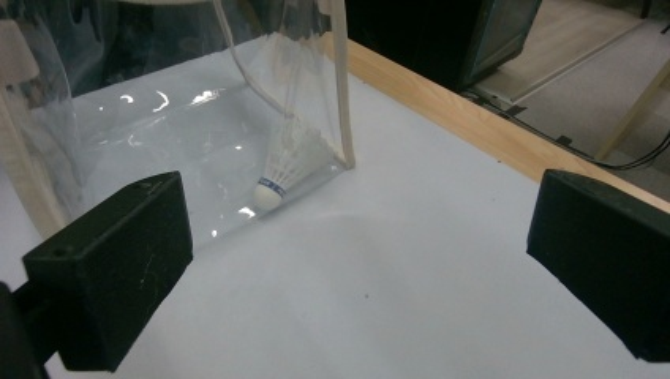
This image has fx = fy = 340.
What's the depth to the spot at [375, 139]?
0.374m.
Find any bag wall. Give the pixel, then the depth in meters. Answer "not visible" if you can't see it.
[158, 135], 0.379m
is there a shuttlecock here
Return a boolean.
True
